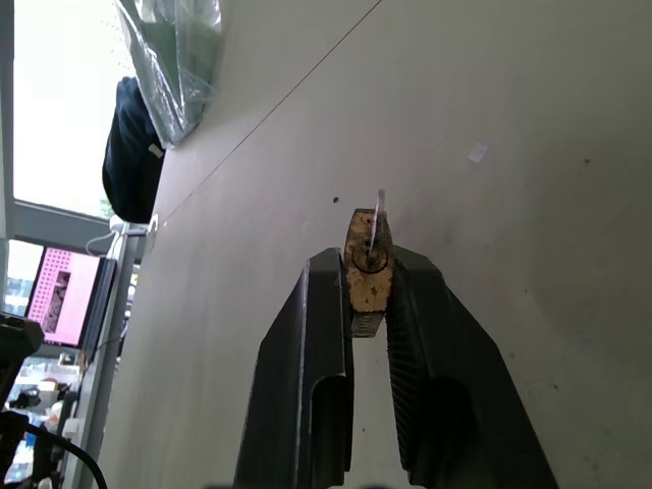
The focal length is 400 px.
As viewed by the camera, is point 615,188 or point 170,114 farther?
point 170,114

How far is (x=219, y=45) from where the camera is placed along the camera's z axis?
1.219 feet

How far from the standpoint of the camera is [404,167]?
0.130m

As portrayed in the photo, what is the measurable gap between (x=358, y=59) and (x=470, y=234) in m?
0.106

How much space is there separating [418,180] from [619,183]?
0.055 m

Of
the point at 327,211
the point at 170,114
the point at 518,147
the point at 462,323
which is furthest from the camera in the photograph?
the point at 170,114

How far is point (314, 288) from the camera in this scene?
0.239ft

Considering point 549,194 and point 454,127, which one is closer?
point 549,194

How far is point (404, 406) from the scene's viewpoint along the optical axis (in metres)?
0.069

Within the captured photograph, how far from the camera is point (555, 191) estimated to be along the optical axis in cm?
8.7

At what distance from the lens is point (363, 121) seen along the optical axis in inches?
6.20

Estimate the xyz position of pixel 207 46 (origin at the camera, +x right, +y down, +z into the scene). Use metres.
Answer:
(-0.113, -0.201, 0.402)

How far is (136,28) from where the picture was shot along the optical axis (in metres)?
0.431

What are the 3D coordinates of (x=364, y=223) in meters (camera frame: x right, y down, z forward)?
(0.010, -0.005, 0.091)

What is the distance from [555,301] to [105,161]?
3.497 feet

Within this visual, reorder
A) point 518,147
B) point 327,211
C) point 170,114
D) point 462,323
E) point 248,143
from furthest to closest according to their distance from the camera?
point 170,114 → point 248,143 → point 327,211 → point 518,147 → point 462,323

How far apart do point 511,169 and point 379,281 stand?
0.044 metres

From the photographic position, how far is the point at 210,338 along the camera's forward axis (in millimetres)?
257

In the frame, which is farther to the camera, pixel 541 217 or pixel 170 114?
pixel 170 114

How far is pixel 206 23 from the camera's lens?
0.415 metres

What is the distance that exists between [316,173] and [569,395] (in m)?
0.131

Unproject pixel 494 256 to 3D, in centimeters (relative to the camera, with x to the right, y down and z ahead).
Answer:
(4.1, 0.2, 9.4)

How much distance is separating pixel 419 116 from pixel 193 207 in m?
0.278
